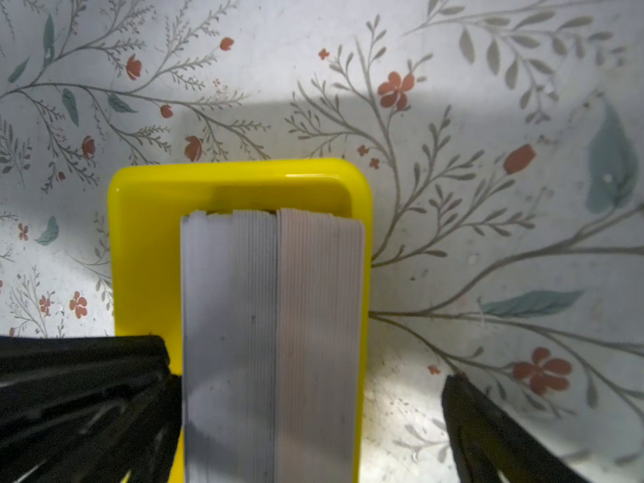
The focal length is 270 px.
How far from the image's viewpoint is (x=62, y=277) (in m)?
0.173

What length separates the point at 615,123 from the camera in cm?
8.3

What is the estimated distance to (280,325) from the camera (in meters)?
0.073

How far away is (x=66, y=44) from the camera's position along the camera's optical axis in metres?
0.152

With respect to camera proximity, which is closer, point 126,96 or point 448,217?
point 448,217

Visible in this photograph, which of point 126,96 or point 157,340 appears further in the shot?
point 126,96

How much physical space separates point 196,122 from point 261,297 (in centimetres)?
9.9

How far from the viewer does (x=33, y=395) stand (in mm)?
69

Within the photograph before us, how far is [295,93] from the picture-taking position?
11.3 centimetres

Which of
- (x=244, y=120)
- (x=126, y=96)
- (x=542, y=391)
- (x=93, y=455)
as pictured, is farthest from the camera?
(x=126, y=96)

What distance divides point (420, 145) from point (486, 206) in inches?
1.21

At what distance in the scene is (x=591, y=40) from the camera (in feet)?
0.272

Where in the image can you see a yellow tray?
[142,250]

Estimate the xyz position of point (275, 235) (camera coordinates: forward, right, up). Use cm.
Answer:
(7.2, -1.3, 0.1)

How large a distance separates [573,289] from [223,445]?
0.120m

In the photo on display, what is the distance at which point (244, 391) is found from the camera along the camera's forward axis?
0.078 meters

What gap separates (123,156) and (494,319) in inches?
7.52

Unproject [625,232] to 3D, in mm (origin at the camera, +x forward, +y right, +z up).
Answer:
(85, 93, 3)
